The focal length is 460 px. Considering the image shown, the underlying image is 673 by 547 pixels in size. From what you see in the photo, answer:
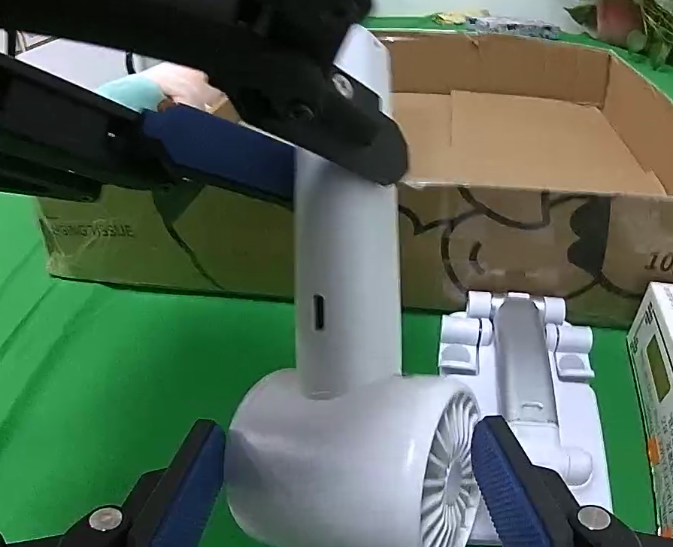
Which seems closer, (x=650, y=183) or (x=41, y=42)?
(x=650, y=183)

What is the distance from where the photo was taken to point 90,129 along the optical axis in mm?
103

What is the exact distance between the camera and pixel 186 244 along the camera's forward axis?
0.227 meters

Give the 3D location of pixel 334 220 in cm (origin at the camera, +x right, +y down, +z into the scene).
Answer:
(-0.1, -1.4, 11.8)

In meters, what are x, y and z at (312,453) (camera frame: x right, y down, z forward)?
(-0.006, 0.043, 0.105)

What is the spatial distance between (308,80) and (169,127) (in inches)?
1.79

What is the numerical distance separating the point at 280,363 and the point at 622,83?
428 millimetres

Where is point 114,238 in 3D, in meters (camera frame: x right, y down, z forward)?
(-0.122, -0.021, 0.233)

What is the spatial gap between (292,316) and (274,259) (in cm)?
3.2

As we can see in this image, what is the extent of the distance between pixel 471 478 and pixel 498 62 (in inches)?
18.01

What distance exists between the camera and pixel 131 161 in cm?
11.4

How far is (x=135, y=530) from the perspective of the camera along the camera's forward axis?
6.9 cm

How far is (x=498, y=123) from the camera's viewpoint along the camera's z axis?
398mm

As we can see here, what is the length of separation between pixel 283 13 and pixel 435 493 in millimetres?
107

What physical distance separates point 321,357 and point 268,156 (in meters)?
0.059

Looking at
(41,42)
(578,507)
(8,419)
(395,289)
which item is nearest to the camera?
(578,507)

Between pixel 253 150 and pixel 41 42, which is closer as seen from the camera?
pixel 253 150

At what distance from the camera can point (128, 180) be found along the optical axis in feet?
0.378

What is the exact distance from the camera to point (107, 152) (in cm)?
10.8

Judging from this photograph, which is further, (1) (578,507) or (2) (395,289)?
(2) (395,289)

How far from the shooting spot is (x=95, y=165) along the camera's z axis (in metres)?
0.106

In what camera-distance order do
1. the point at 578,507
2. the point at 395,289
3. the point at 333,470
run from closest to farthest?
the point at 578,507 → the point at 333,470 → the point at 395,289

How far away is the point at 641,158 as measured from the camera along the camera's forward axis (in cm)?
33.3
